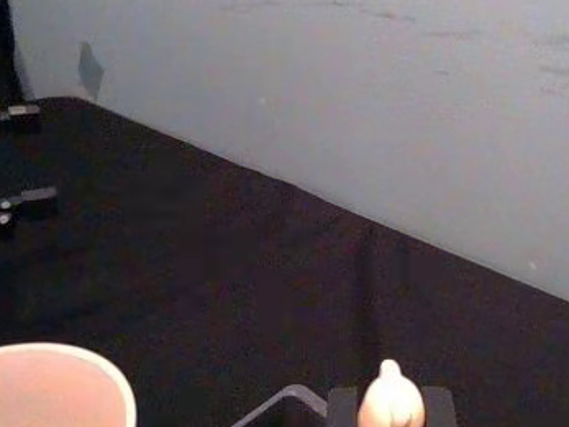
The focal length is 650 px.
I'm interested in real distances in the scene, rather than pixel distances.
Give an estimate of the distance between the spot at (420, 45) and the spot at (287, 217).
around 19.2 cm
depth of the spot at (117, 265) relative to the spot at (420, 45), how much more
around 7.3 cm
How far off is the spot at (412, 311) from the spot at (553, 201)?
around 12.2 cm
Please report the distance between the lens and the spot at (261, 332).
around 43.4 cm
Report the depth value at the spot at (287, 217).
around 56.6 cm
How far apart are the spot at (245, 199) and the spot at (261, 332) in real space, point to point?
around 19.1 cm
